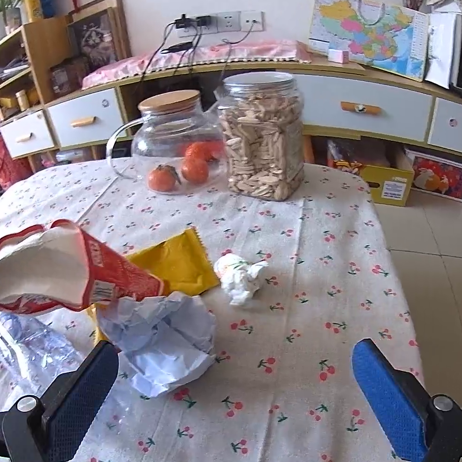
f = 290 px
From what you can see, is the white tissue ball too wide to fit between fingers opened to 10cm?
A. No
B. Yes
Answer:
A
Given the location of the yellow wrapper at (181, 267), what camera-frame translation (left/right, up/down, forward/back) would bring the white tissue ball at (242, 276) to it?
A. left: 5.6cm, up: 0.7cm, forward: 2.3cm
B. right: 5.6cm, up: 0.7cm, forward: 2.3cm
Answer:
A
